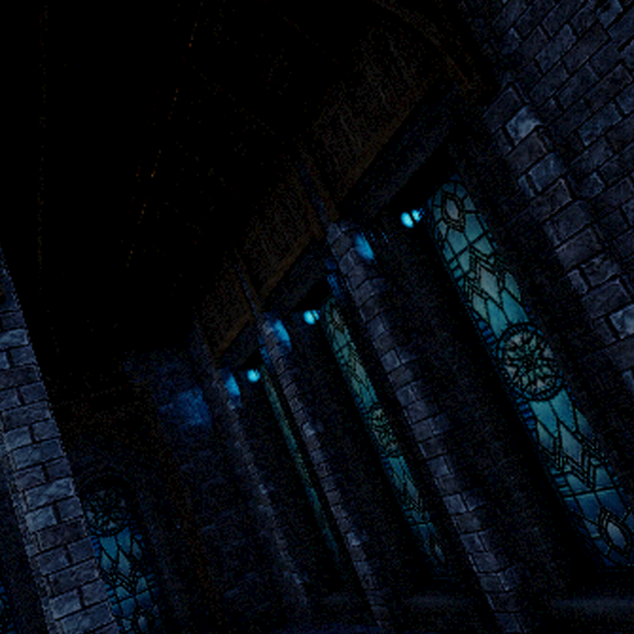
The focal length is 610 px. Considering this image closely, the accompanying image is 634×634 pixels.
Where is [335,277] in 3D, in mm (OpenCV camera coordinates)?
(230, -551, 9165)

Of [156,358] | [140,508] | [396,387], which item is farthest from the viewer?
[156,358]

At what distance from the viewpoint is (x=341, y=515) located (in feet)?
32.8

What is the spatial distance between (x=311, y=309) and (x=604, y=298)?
5.50 metres

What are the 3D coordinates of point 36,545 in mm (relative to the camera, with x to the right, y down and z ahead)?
(-2627, 2148, 5242)

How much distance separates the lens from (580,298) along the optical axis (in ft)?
19.5

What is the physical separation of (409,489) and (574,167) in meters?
5.33

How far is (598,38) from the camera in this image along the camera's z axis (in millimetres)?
5167

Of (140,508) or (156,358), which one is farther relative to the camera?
(156,358)

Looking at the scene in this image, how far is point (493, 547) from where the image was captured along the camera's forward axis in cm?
725

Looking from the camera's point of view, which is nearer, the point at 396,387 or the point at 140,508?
the point at 396,387

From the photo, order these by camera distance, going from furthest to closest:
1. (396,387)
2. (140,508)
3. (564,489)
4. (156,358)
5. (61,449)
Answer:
1. (156,358)
2. (140,508)
3. (396,387)
4. (564,489)
5. (61,449)

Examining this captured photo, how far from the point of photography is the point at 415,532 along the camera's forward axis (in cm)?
924

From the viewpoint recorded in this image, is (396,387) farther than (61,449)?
Yes

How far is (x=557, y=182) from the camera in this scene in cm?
561

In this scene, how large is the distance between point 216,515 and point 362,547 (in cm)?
496

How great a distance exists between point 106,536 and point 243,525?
311 centimetres

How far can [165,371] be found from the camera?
14.5 metres

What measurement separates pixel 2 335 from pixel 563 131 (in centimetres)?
554

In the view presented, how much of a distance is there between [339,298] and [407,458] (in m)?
2.50

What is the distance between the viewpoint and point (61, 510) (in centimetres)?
542

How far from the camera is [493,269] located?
23.1 ft

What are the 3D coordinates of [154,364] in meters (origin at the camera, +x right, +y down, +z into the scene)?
(-4.03, 1.19, 14.43)
